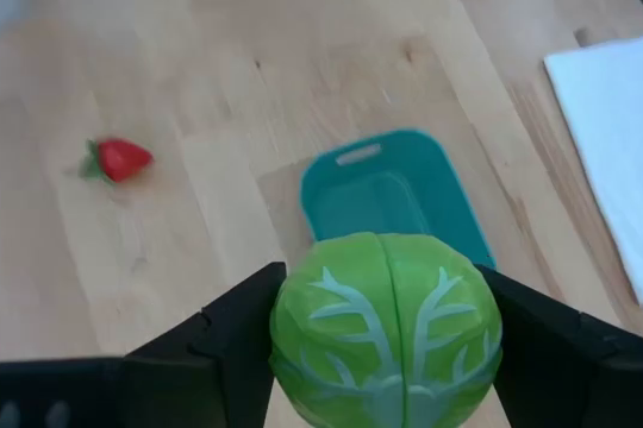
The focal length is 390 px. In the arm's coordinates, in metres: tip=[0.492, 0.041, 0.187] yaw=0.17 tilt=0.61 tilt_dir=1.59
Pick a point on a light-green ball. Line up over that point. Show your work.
Light-green ball: at (387, 327)
Spot straight below the gripper: (382, 284)
Gap right in the image ≈ -0.007 m
Gap up in the image ≈ -0.011 m
Image right, in the arm's axes = (cos(yaw), sin(yaw)) = (cos(0.17), sin(0.17)) = (0.986, 0.169)
Image up, in the arm's axes = (-sin(yaw), cos(yaw)) = (-0.169, 0.986)
Move = gap right * image right + gap up * image up = -0.007 * (0.986, 0.169) + (-0.011) * (-0.169, 0.986) = (-0.005, -0.012) m
New position = tip + move = (0.492, 0.041) + (-0.005, -0.012) = (0.487, 0.029) m
Length of the move = sqrt((-0.005)^2 + (-0.012)^2) = 0.013 m
Lined up before the move (within 0.02 m)? 0.013 < 0.02, so yes
